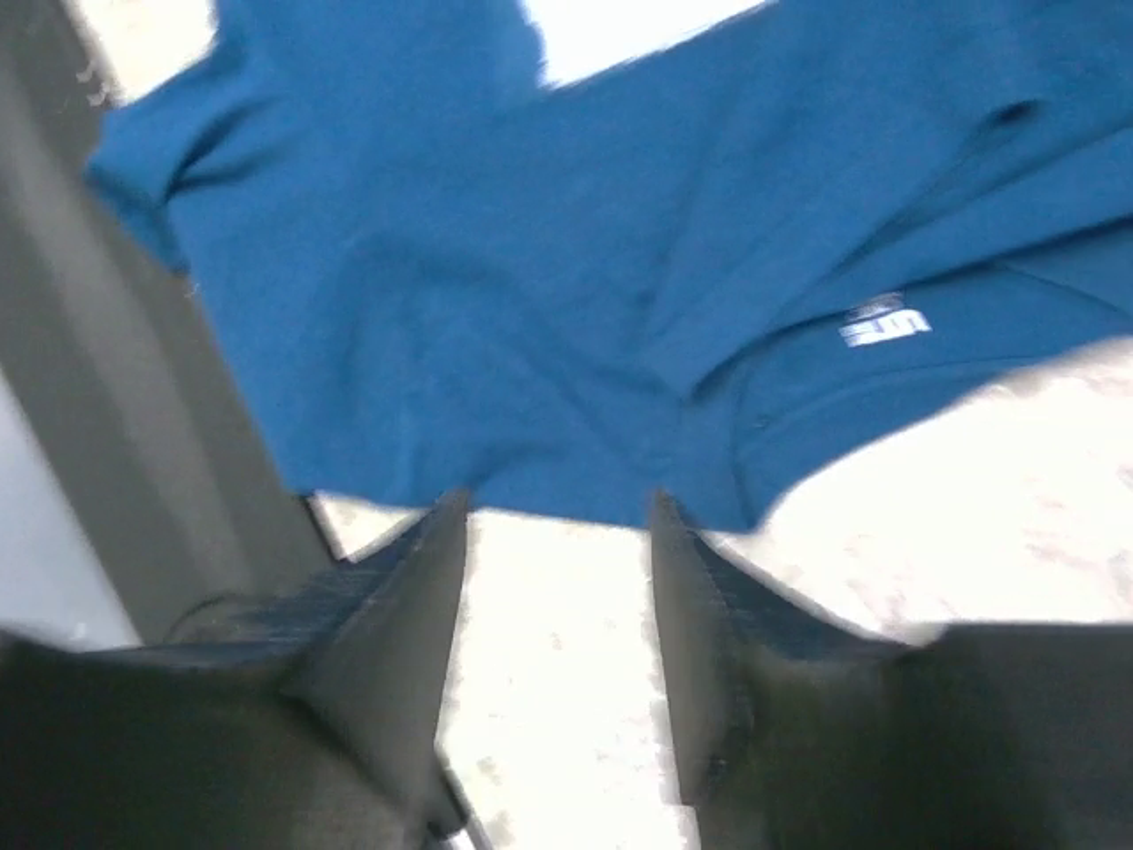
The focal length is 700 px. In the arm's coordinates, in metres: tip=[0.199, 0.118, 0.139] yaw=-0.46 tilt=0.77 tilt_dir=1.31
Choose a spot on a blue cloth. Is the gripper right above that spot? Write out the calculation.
Blue cloth: pixel (563, 301)
Spot straight below the gripper: (631, 429)
Error right in the image ≈ -0.025 m
Error up in the image ≈ 0.048 m
Image right, in the arm's axes = (cos(yaw), sin(yaw)) = (cos(-0.46), sin(-0.46)) = (0.896, -0.444)
Image up, in the arm's axes = (-sin(yaw), cos(yaw)) = (0.444, 0.896)
Move = error right * image right + error up * image up = -0.025 * (0.896, -0.444) + 0.048 * (0.444, 0.896) = (-0.001, 0.054) m
Target = tip + move = (0.199, 0.118) + (-0.001, 0.054) = (0.198, 0.172) m
Length of the move = sqrt((-0.001)^2 + 0.054^2) = 0.054 m
Lined up (within 0.02 m)? 0.054 >= 0.02, so no
